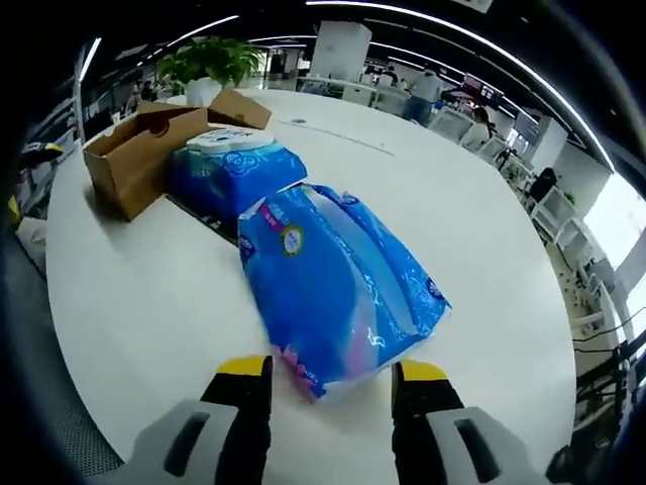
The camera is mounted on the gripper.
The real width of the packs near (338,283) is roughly 9.9 centimeters.
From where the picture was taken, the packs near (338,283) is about 10.4 centimeters away.
